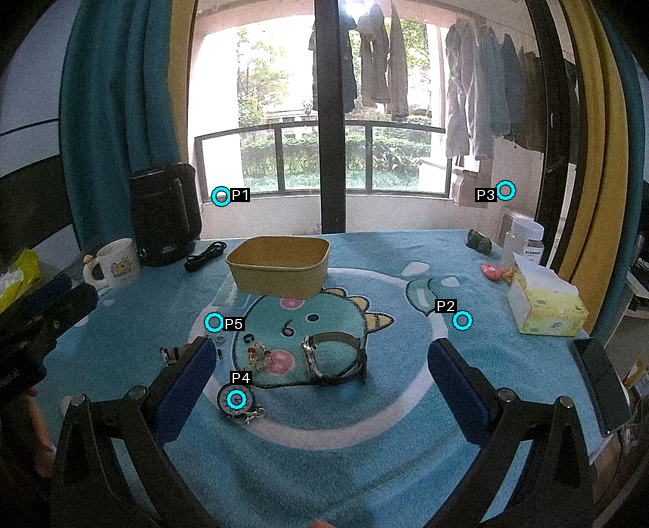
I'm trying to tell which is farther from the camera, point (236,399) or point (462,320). point (462,320)
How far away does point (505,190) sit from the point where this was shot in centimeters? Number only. 173.0
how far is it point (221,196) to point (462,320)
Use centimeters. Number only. 220.3
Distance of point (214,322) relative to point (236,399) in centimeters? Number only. 14.2
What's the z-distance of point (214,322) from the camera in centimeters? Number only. 32.6
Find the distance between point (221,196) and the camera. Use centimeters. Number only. 206.3
